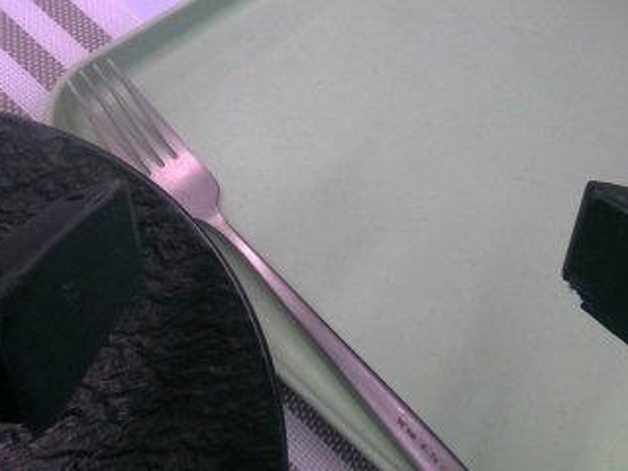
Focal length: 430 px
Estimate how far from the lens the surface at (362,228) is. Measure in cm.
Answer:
16.7cm
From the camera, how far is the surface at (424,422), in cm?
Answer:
14.5cm
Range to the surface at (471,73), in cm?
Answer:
20.6cm
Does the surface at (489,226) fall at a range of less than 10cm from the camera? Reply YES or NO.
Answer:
NO
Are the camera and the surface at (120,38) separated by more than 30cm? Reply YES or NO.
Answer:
NO
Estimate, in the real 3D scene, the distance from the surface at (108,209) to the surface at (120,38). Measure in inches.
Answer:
4.6in
